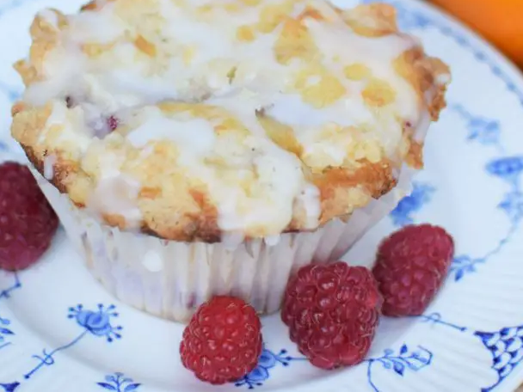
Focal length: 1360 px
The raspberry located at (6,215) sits 0.269 m from the camera.
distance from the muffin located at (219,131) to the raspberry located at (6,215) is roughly 0.048 m
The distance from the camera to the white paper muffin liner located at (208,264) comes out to 0.257 m.
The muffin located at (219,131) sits 0.253 m from the camera.
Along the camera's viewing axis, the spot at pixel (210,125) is 0.254 m out.
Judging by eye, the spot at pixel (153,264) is 0.255 m from the camera.
